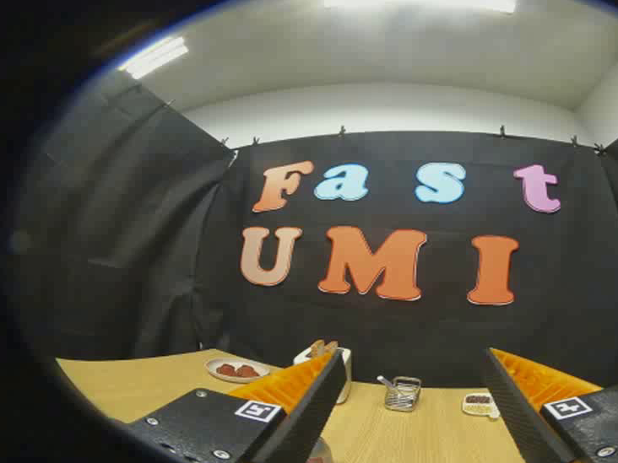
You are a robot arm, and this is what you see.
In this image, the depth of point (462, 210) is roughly 80.7 cm.
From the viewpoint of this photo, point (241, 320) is 106.2 cm away.
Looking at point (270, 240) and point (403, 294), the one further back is point (270, 240).
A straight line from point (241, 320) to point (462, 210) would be 96.3 cm long.
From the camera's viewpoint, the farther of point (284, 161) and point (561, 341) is point (284, 161).
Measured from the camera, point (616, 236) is 51.1 cm away.
